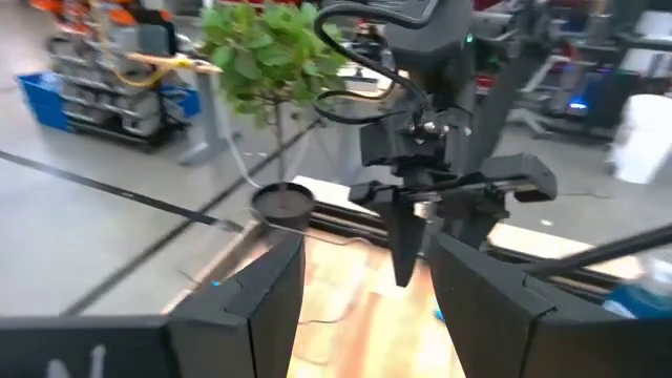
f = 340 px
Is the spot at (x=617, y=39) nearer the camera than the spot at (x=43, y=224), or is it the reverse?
The spot at (x=43, y=224)
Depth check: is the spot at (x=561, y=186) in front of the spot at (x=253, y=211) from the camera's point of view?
Nope
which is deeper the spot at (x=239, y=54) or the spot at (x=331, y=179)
The spot at (x=331, y=179)
